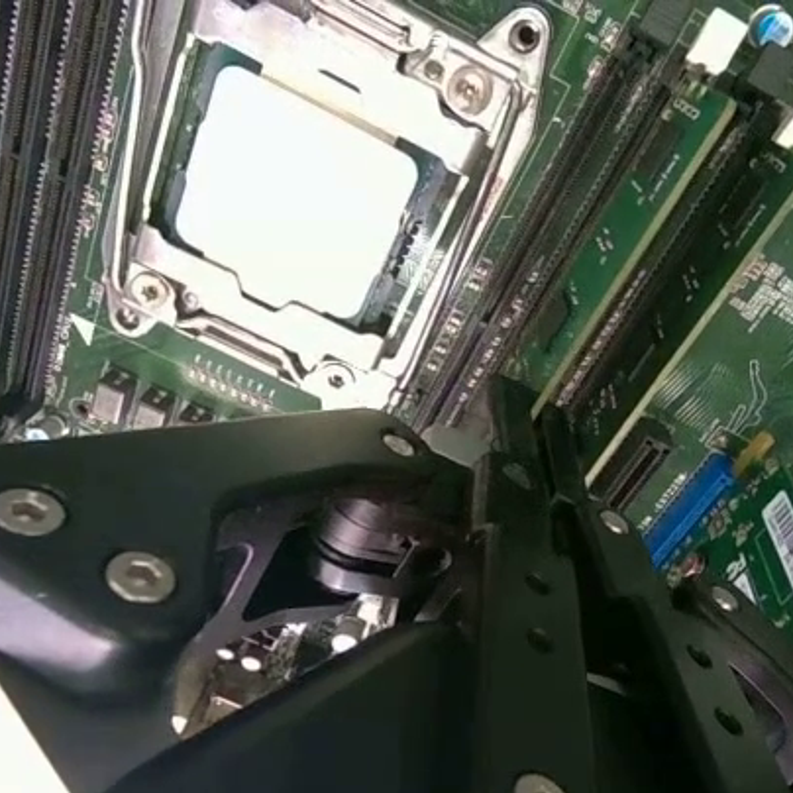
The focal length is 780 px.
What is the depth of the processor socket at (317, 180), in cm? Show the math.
Physical span ≈ 7.0 cm
Endpoints: (155, 141), (487, 222)
Span in pixels = √((487 − 155)² + (222 − 141)²) = 342 px
Distance = focal length × physical span ÷ span in pixels = 780 × 7.0 ÷ 342 = 16.0 cm
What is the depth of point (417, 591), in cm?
11.7
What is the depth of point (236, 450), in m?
0.098
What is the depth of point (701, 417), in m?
0.184
